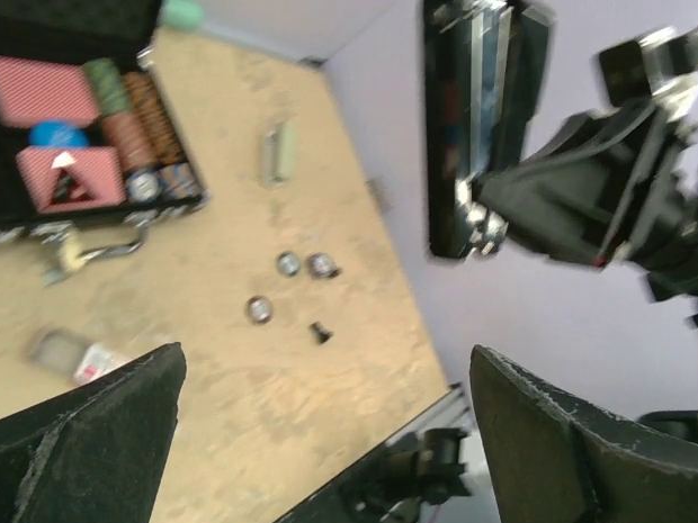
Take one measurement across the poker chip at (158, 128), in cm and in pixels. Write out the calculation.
Real span ≈ 12.7 cm
Edge pixels: (133, 72), (174, 163)
Apparent span = √((174 − 133)² + (163 − 72)²) = 100 px
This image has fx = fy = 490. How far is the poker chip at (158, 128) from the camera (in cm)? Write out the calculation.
Distance = focal length × real span / apparent span = 490 × 12.7 / 100 = 62.2 cm
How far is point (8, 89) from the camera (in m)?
0.48
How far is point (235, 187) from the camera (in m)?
0.71
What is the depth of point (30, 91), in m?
0.50
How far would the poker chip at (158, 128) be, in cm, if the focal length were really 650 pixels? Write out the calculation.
Distance = focal length × real span / apparent span = 650 × 12.7 / 100 = 82.5 cm
